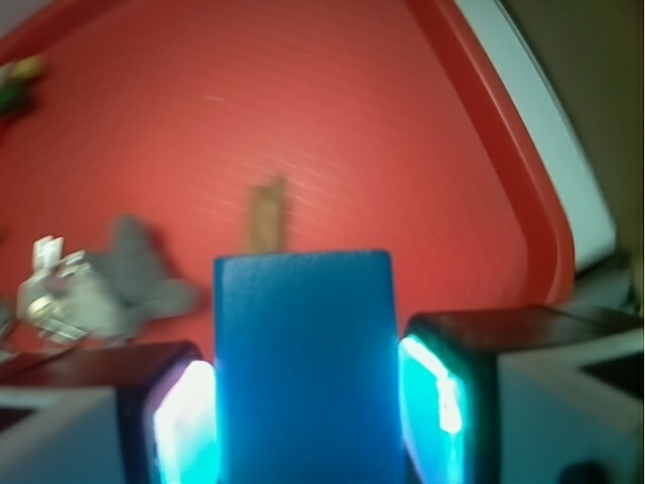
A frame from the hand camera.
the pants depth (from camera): Not in the image.
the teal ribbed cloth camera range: Not in this picture.
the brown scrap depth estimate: 184 millimeters.
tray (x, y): <403, 150>
